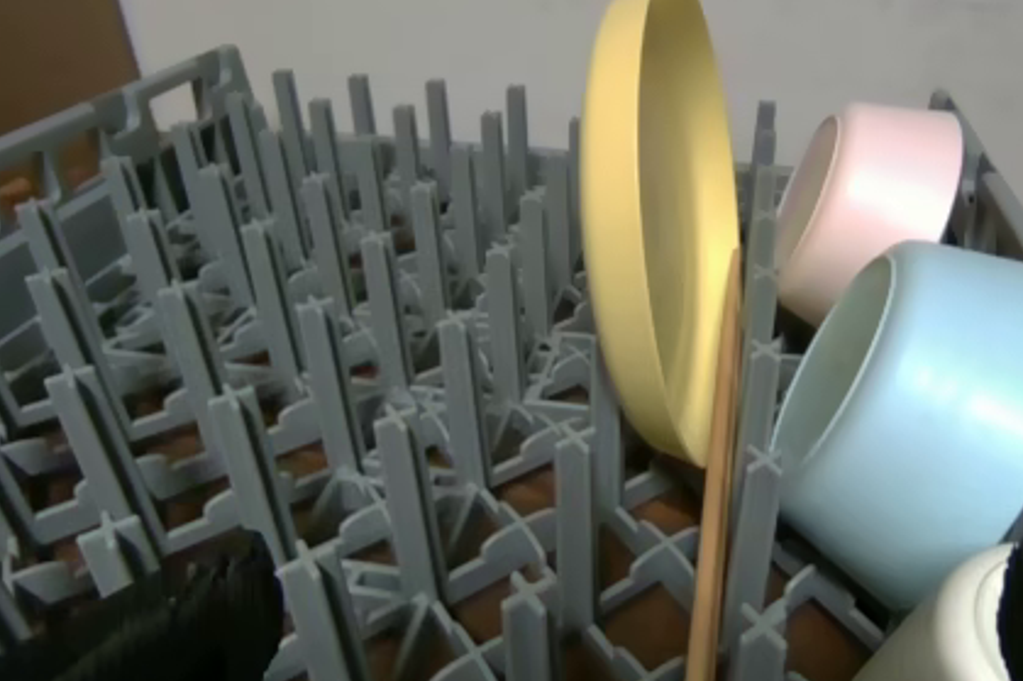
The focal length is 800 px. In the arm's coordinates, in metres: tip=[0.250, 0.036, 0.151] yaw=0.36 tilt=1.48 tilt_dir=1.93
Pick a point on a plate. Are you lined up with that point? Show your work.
Plate: pixel (662, 225)
Where the gripper would land if it went straight down: below the image
Gap right in the image ≈ 0.015 m
Gap up in the image ≈ 0.249 m
Image right, in the arm's axes = (cos(yaw), sin(yaw)) = (cos(0.36), sin(0.36)) = (0.936, 0.352)
Image up, in the arm's axes = (-sin(yaw), cos(yaw)) = (-0.352, 0.936)
Move = gap right · image right + gap up · image up = 0.015 · (0.936, 0.352) + 0.249 · (-0.352, 0.936) = (-0.074, 0.238) m
Target = tip + move = (0.250, 0.036) + (-0.074, 0.238) = (0.176, 0.274) m
Length of the move = √((-0.074)² + 0.238²) = 0.249 m
Lined up (within 0.02 m)? 0.249 ≥ 0.02, so no
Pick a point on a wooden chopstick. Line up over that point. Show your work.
Wooden chopstick: pixel (714, 567)
Where the gripper would land if it went straight down: below the image
Gap right in the image ≈ 0.030 m
Gap up in the image ≈ 0.107 m
Image right, in the arm's axes = (cos(yaw), sin(yaw)) = (cos(0.36), sin(0.36)) = (0.936, 0.352)
Image up, in the arm's axes = (-sin(yaw), cos(yaw)) = (-0.352, 0.936)
Move = gap right · image right + gap up · image up = 0.030 · (0.936, 0.352) + 0.107 · (-0.352, 0.936) = (-0.010, 0.111) m
Target = tip + move = (0.250, 0.036) + (-0.010, 0.111) = (0.240, 0.147) m
Length of the move = √((-0.010)² + 0.111²) = 0.111 m
Lined up before the move (within 0.02 m)? 0.111 ≥ 0.02, so no
